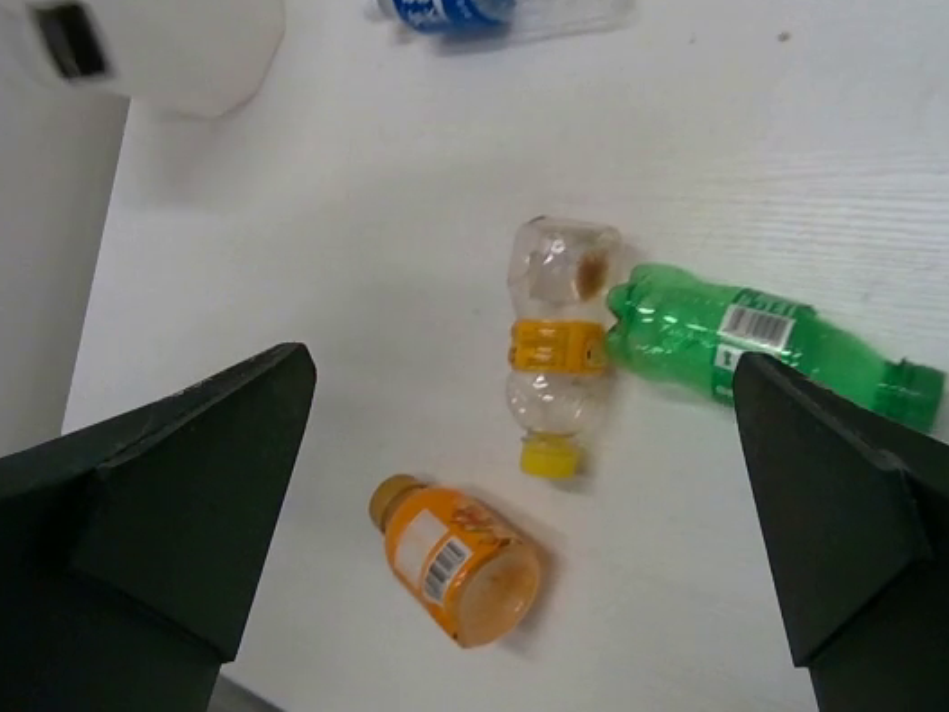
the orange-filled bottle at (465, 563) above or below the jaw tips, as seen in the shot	below
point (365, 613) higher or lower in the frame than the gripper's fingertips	lower
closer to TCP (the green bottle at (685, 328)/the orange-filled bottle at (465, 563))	the green bottle
